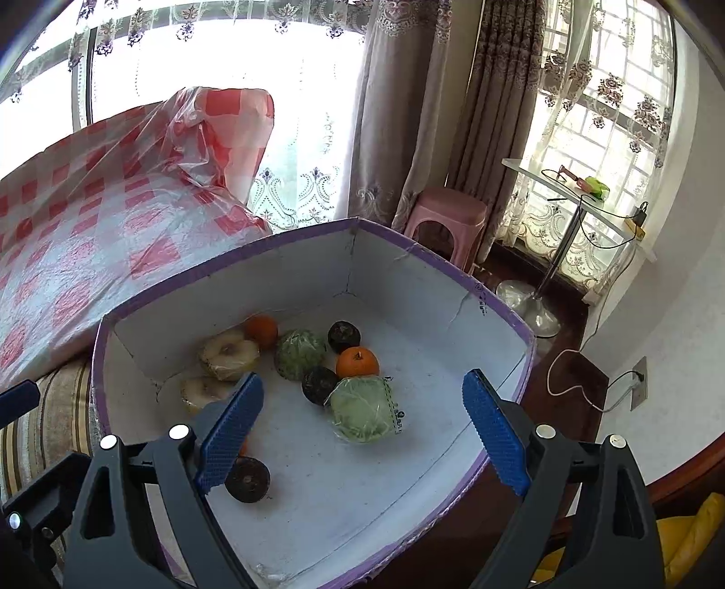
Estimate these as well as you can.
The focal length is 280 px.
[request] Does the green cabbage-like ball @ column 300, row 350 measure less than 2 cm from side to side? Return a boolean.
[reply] false
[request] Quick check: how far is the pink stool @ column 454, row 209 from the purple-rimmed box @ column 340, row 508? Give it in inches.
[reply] 41.0 in
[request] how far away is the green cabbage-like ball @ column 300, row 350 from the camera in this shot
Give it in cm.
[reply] 27.6 cm
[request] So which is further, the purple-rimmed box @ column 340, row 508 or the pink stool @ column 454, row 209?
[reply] the pink stool
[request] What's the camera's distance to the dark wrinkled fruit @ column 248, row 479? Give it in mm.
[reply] 176 mm
